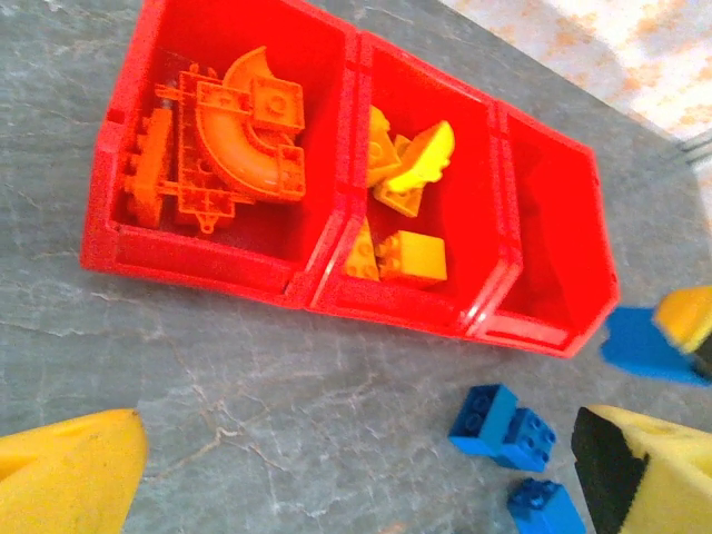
The blue brick near (487, 411) has a width of 35 mm.
The actual length of the blue brick near (487, 411) is close to 53 mm.
The distance between the lens and the blue brick near (487, 411) is 313 mm.
